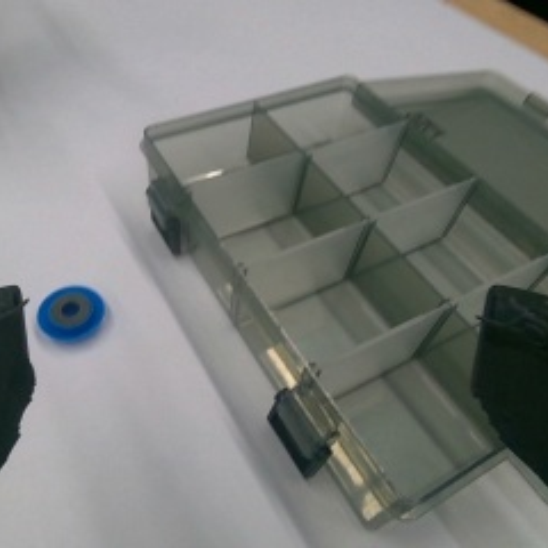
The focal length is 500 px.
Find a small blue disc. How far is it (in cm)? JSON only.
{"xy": [71, 307], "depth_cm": 22.0}
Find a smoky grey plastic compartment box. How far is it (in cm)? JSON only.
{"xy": [355, 263], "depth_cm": 23.0}
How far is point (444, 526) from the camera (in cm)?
17.6
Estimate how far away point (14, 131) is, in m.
0.307
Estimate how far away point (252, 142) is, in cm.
27.5
